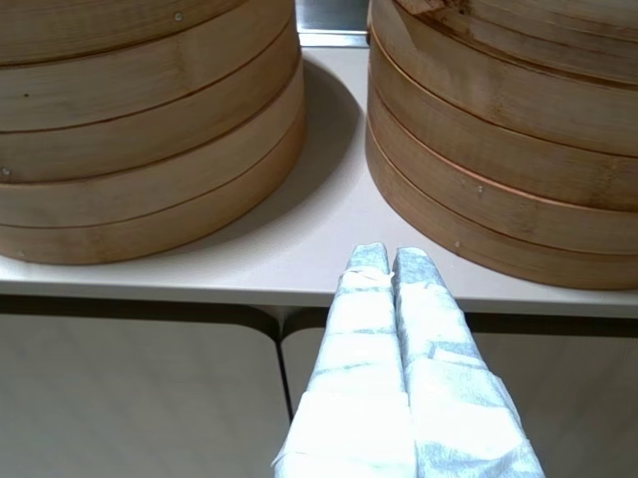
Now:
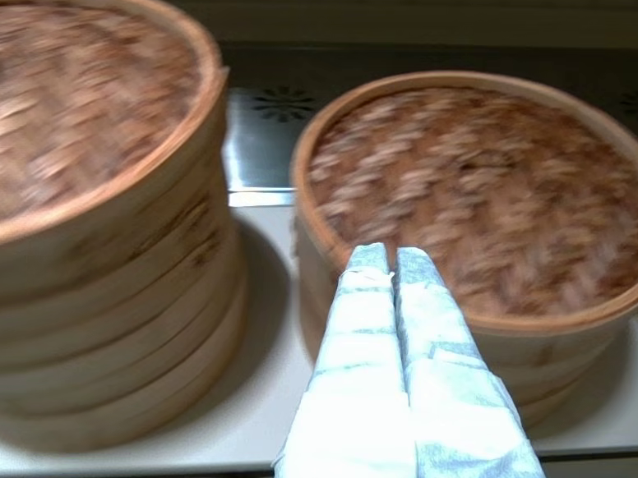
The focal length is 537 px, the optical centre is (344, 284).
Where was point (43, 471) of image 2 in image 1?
[38, 283]
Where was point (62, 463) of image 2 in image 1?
[62, 276]
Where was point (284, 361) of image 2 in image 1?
[348, 190]
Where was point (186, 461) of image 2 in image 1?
[214, 284]
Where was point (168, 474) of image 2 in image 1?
[191, 302]
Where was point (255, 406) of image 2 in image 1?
[308, 233]
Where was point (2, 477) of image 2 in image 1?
out of view
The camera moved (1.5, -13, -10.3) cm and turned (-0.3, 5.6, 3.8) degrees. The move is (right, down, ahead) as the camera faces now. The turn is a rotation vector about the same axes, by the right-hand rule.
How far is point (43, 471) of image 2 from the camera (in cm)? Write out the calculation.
In image 1: (38, 283)
Lens distortion: small
Without the rotation = (38, 283) rotated by (0.3, -5.6, -3.8) degrees = (-35, 303)
Shift in y = 303 - 471 = -168 px
Pixels from centre = 303 - 284 = 19 px
Depth = (focal length * move down - pixels from centre * move ahead) / shift = (537 * (-13) - 19 * (-10.3)) / (-168) = (-6981 - (-195.7)) / (-168) = -6785.3 / (-168) = 40.4 cm
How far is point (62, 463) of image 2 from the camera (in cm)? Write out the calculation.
In image 1: (62, 276)
Lens distortion: small
Without the rotation = (62, 276) rotated by (0.3, -5.6, -3.8) degrees = (-9, 294)
Shift in y = 294 - 463 = -169 px
Pixels from centre = 294 - 284 = 10 px
Depth = (focal length * move down - pixels from centre * move ahead) / shift = (537 * (-13) - 10 * (-10.3)) / (-169) = (-6981 - (-103)) / (-169) = -6878 / (-169) = 40.7 cm
